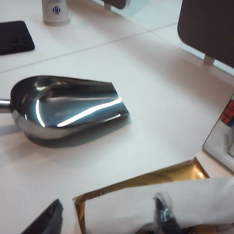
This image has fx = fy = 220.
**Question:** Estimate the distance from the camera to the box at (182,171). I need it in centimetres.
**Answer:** 21.9

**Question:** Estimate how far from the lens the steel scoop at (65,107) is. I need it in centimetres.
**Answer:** 34.0

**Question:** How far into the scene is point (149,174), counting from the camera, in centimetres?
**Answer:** 22.0

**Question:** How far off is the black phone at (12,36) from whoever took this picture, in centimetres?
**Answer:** 53.5

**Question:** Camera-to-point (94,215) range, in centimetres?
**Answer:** 14.3

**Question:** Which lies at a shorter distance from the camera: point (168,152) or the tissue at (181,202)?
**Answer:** tissue at (181,202)

